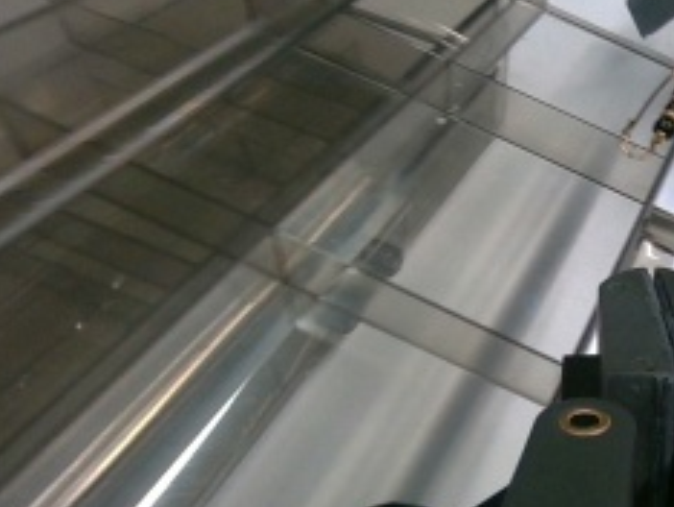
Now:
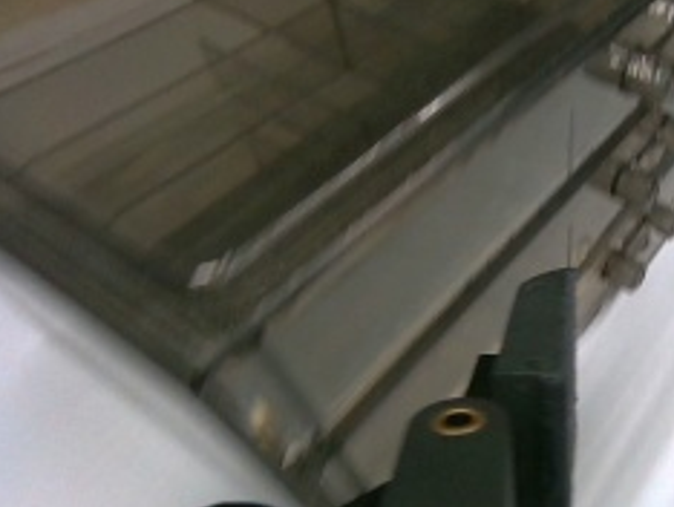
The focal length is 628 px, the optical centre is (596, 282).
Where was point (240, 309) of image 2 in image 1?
moved
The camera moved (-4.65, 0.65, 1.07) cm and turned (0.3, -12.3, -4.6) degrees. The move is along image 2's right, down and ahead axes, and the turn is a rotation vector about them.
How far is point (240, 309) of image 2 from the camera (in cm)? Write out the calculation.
In image 1: it moved, so can't triangulate
Depth by eye ~ 7.4 cm
